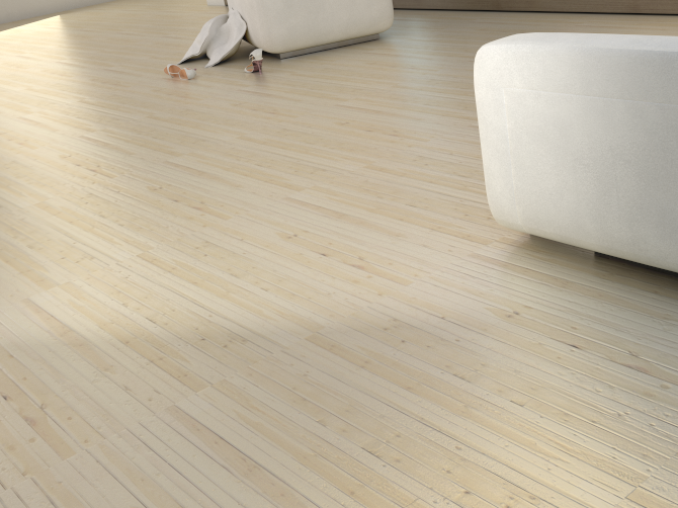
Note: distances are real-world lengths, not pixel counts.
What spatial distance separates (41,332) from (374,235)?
3.07 ft

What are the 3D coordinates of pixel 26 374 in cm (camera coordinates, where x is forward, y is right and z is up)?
(219, -73, -28)

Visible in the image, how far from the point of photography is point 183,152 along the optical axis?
3871mm

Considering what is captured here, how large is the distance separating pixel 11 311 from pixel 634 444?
1.76 meters

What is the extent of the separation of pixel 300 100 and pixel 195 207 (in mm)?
1462

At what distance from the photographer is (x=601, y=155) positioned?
6.46ft

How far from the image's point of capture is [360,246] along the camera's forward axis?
2571 millimetres

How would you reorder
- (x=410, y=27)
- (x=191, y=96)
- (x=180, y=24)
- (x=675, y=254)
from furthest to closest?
1. (x=180, y=24)
2. (x=410, y=27)
3. (x=191, y=96)
4. (x=675, y=254)

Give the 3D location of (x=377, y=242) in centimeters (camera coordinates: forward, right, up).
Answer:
(258, 11, 3)

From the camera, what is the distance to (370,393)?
184 cm

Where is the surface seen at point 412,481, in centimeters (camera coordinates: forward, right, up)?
(156, 13, -39)

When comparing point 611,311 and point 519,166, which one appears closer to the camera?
point 611,311

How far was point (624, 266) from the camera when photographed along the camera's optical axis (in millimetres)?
2164

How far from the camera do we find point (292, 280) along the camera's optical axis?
7.97ft

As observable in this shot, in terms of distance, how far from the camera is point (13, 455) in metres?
1.87

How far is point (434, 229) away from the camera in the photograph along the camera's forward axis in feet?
8.52

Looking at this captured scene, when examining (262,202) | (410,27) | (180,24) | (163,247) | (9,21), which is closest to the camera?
(163,247)

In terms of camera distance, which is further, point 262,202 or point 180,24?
point 180,24

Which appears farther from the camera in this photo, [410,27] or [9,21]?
[9,21]

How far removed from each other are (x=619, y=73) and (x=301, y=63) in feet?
12.2

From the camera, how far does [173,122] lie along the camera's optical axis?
4.43 m

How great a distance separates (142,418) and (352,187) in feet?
4.47

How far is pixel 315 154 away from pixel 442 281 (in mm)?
1384
